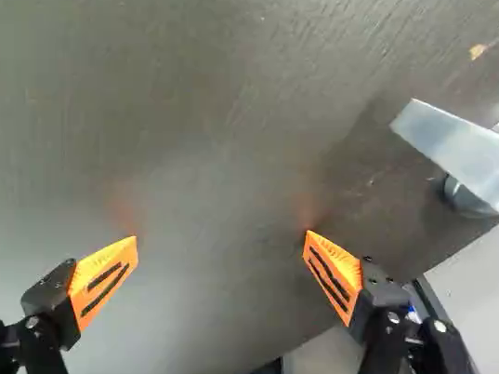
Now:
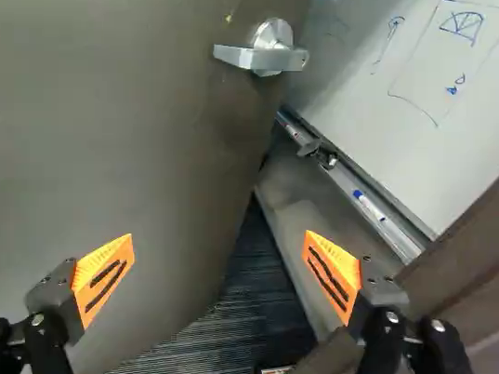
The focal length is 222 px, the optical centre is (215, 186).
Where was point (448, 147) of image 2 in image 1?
out of view
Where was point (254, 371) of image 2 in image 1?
out of view
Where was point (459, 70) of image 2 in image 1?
out of view
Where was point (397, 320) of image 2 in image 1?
on the gripper
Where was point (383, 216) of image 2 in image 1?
hidden
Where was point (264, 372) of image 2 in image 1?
out of view
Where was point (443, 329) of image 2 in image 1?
on the gripper
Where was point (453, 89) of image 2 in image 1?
out of view
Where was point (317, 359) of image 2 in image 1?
out of view
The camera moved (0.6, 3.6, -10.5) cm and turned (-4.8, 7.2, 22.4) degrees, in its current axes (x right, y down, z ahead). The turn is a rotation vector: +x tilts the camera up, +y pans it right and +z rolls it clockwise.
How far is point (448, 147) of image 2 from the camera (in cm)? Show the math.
In image 1: out of view, so can't triangulate
Depth ≈ 47.2 cm
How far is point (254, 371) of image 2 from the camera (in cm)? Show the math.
In image 1: out of view, so can't triangulate
Depth ≈ 81.7 cm
